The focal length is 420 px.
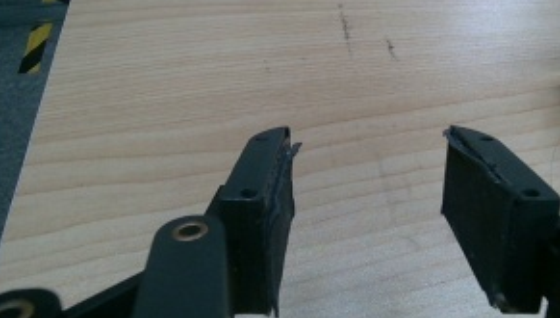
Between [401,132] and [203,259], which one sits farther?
[401,132]

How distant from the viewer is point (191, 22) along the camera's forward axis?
0.743 ft

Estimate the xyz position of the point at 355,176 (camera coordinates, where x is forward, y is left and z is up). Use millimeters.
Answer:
(168, -31, -7)

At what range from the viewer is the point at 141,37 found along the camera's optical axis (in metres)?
0.223

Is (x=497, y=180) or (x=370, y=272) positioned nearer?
(x=497, y=180)

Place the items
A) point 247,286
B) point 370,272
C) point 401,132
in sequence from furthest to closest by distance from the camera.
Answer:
point 401,132, point 370,272, point 247,286

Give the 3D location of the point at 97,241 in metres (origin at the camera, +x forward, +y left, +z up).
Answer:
(0.164, 0.067, -0.030)

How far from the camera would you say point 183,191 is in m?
0.171

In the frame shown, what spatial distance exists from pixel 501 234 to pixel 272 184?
44 millimetres

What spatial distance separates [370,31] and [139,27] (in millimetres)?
122

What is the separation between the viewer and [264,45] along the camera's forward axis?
213 mm

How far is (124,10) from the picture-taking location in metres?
0.236

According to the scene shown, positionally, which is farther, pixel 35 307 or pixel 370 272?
pixel 370 272

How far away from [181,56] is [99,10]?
64mm

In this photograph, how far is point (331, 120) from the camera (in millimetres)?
184

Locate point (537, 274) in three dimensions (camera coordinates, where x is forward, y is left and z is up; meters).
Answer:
(0.071, -0.046, -0.021)

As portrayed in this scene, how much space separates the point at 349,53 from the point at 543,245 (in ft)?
0.502

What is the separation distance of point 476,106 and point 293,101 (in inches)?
3.29

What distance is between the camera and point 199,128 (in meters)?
0.188

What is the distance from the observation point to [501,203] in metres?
0.071

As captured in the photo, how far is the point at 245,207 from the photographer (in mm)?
76

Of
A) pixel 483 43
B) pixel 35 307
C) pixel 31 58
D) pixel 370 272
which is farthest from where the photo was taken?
pixel 31 58

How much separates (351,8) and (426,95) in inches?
2.78
